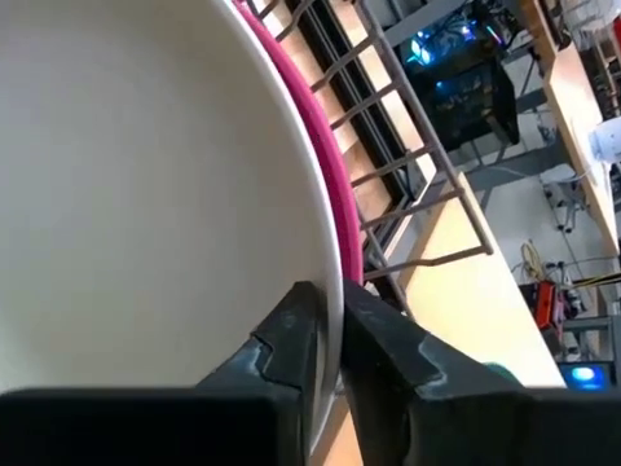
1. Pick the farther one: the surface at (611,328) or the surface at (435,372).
The surface at (611,328).
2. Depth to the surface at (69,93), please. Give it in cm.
Approx. 12.4 cm.
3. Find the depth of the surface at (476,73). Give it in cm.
Approx. 238.5 cm.
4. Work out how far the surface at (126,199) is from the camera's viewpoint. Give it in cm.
Approx. 13.4 cm.
